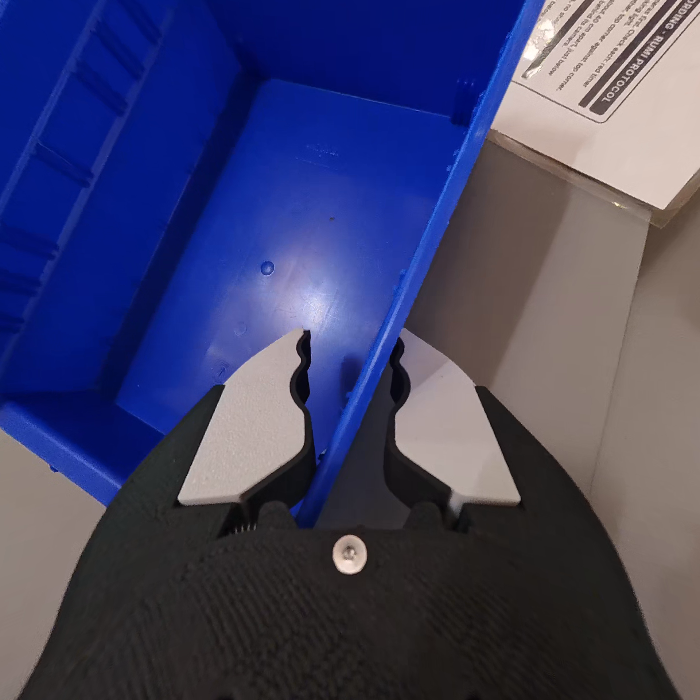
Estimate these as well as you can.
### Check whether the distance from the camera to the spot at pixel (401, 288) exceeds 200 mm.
No

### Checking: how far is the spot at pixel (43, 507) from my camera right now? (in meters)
About 0.213 m

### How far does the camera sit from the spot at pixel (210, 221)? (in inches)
About 8.1 in

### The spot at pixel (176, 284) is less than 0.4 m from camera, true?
Yes

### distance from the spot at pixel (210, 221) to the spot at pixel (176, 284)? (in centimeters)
About 5.1 cm

